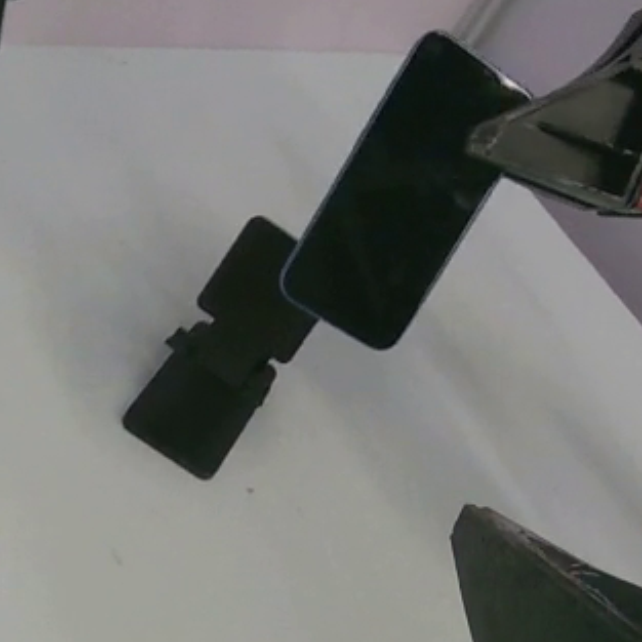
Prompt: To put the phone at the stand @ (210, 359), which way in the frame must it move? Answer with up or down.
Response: Down

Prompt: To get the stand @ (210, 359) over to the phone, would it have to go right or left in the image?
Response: Right

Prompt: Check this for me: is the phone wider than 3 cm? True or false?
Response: True

